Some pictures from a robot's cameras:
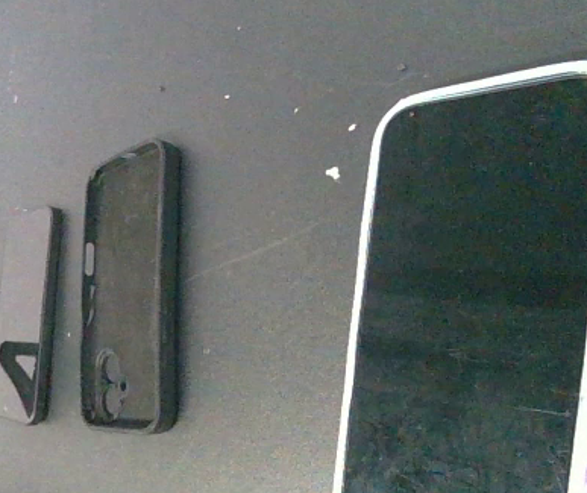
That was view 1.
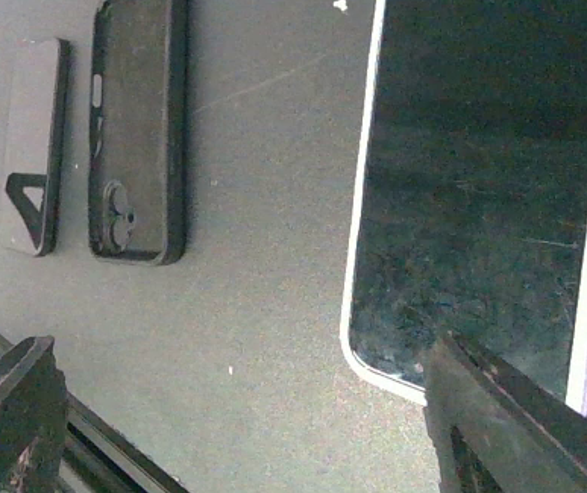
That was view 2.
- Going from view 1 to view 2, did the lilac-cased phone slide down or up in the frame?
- up
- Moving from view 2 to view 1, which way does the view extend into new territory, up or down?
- up
